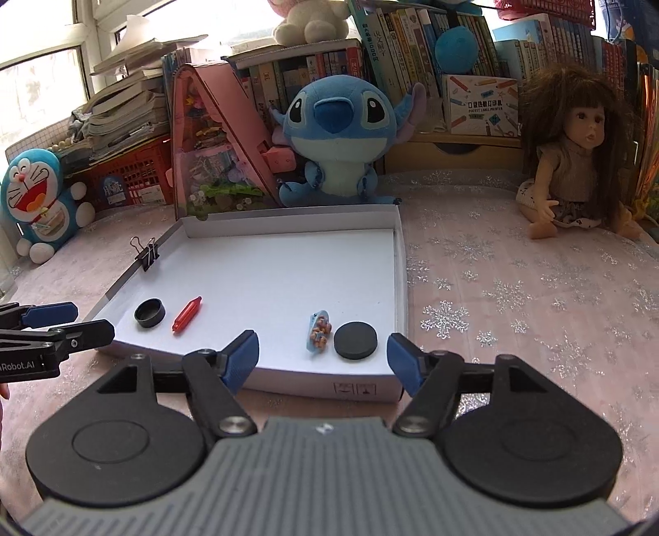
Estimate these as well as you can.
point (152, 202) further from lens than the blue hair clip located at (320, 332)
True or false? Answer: True
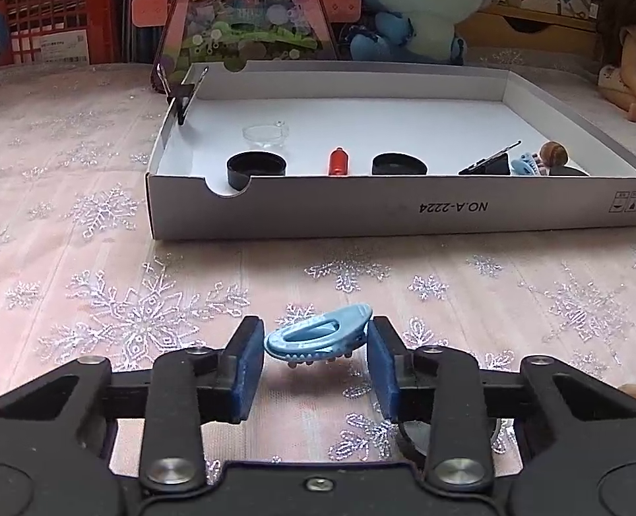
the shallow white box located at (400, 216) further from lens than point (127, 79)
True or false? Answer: False
